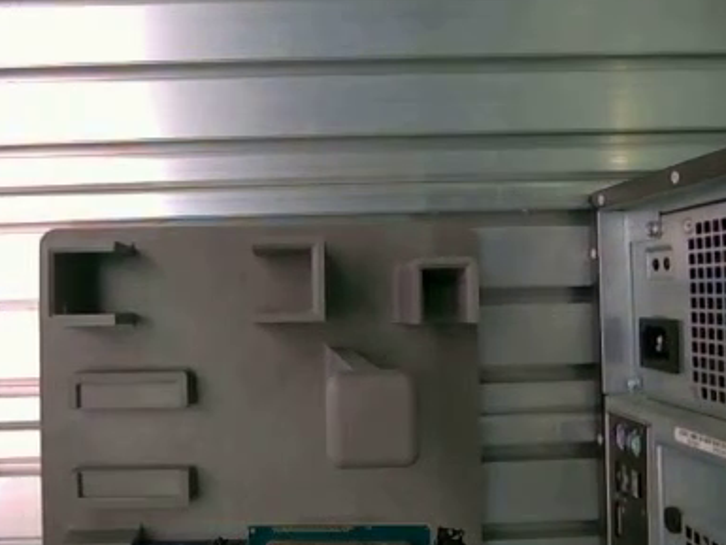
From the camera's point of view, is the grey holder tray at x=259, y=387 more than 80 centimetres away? no
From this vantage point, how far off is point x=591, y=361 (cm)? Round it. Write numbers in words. thirty-nine centimetres
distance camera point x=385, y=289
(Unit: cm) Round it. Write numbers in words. thirty-eight centimetres
